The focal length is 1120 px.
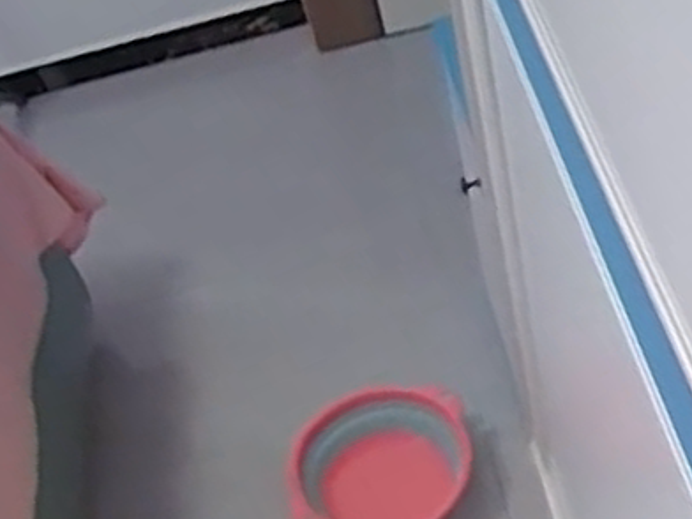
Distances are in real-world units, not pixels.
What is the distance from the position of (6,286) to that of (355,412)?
57.4cm

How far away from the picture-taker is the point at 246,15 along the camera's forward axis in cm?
275.1

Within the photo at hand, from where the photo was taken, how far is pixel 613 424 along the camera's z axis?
160.5 cm

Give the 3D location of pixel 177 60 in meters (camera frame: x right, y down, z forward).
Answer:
(-0.437, -0.516, 2.913)

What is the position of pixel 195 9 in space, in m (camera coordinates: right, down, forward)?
(-0.362, -0.599, 2.690)

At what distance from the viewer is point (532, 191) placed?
1372mm

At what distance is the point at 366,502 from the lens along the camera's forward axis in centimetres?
168.3

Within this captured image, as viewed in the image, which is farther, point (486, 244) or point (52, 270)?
point (52, 270)

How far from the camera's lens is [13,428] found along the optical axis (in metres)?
1.596

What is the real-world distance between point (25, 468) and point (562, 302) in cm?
77.5

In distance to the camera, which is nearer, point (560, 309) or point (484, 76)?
point (484, 76)

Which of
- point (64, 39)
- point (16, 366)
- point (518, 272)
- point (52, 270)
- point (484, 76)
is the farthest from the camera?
point (64, 39)

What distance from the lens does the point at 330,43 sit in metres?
2.773

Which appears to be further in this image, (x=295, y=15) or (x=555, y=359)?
(x=295, y=15)

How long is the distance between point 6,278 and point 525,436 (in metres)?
0.841

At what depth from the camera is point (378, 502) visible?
1.679 m

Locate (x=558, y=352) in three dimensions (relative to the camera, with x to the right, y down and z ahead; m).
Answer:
(0.294, 0.128, 1.548)

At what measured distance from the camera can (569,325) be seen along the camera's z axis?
1.515 metres

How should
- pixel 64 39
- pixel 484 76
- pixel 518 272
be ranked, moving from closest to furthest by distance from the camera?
pixel 484 76 → pixel 518 272 → pixel 64 39

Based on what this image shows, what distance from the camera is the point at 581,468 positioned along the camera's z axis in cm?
168.0

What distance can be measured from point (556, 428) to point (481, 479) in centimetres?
16.1

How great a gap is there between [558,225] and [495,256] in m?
0.166

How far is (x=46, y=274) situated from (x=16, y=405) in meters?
0.346
